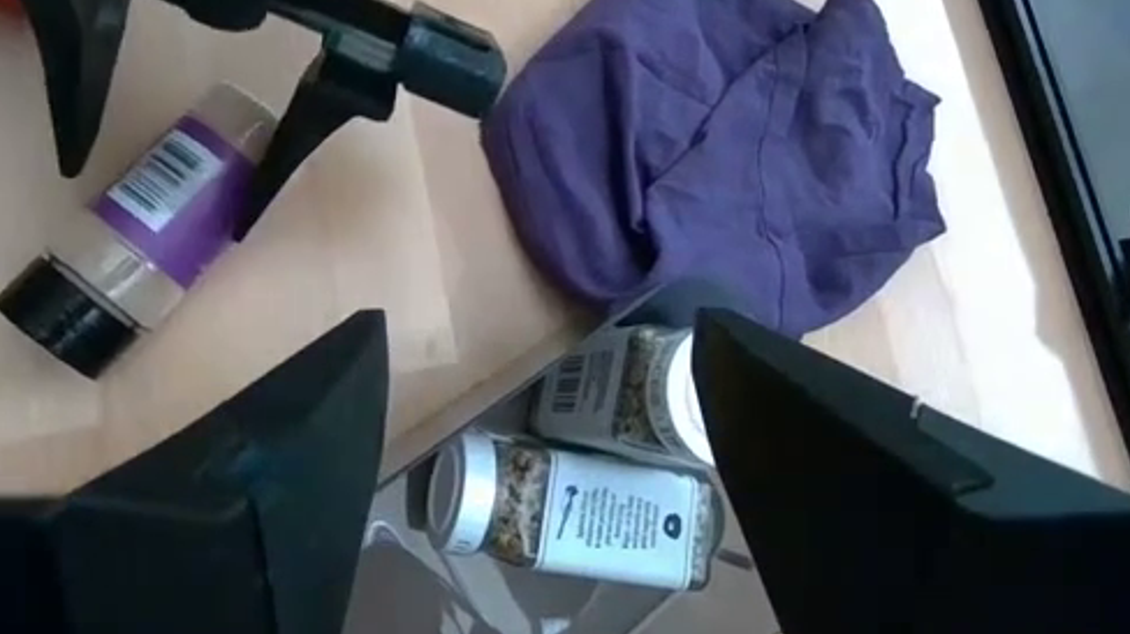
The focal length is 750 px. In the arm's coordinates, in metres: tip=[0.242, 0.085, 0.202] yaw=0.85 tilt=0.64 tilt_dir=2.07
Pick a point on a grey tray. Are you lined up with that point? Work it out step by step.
Grey tray: at (424, 561)
Where the gripper would land, going straight down: (366, 384)
Gap right in the picture: about 0.025 m
Gap up in the picture: about -0.070 m
Picture right, in the arm's axes = (cos(yaw), sin(yaw)) = (cos(0.85), sin(0.85)) = (0.660, 0.751)
Picture up, in the arm's axes = (-sin(yaw), cos(yaw)) = (-0.751, 0.660)
Move = gap right * picture right + gap up * picture up = 0.025 * (0.660, 0.751) + (-0.070) * (-0.751, 0.660) = (0.069, -0.027) m
Target = tip + move = (0.242, 0.085) + (0.069, -0.027) = (0.311, 0.058) m
Distance to move = sqrt(0.069^2 + (-0.027)^2) = 0.074 m
Lined up (within 0.02 m)? 0.074 >= 0.02, so no
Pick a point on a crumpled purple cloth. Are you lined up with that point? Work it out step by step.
Crumpled purple cloth: at (725, 109)
Where the gripper would land, going straight down: (366, 384)
Gap right in the picture: about 0.173 m
Gap up in the picture: about 0.133 m
Picture right, in the arm's axes = (cos(yaw), sin(yaw)) = (cos(0.85), sin(0.85)) = (0.660, 0.751)
Picture up, in the arm's axes = (-sin(yaw), cos(yaw)) = (-0.751, 0.660)
Move = gap right * picture right + gap up * picture up = 0.173 * (0.660, 0.751) + 0.133 * (-0.751, 0.660) = (0.014, 0.218) m
Target = tip + move = (0.242, 0.085) + (0.014, 0.218) = (0.256, 0.303) m
Distance to move = sqrt(0.014^2 + 0.218^2) = 0.218 m
Lined up (within 0.02 m)? 0.218 >= 0.02, so no
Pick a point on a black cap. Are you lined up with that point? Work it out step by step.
Black cap: at (70, 315)
Where the gripper would land, going straight down: (366, 384)
Gap right in the picture: about -0.104 m
Gap up in the picture: about 0.019 m
Picture right, in the arm's axes = (cos(yaw), sin(yaw)) = (cos(0.85), sin(0.85)) = (0.660, 0.751)
Picture up, in the arm's axes = (-sin(yaw), cos(yaw)) = (-0.751, 0.660)
Move = gap right * picture right + gap up * picture up = -0.104 * (0.660, 0.751) + 0.019 * (-0.751, 0.660) = (-0.083, -0.066) m
Target = tip + move = (0.242, 0.085) + (-0.083, -0.066) = (0.159, 0.019) m
Distance to move = sqrt((-0.083)^2 + (-0.066)^2) = 0.106 m
Lined up (within 0.02 m)? 0.106 >= 0.02, so no
